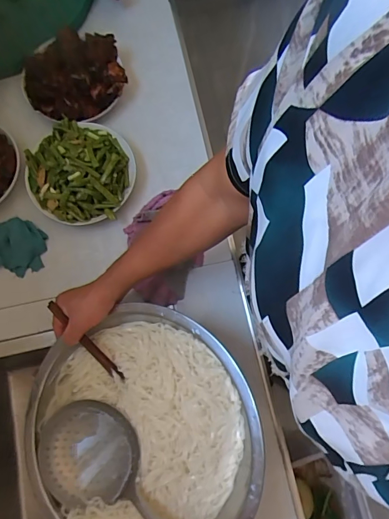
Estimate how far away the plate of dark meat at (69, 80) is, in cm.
66.9
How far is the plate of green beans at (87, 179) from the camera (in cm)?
64.8
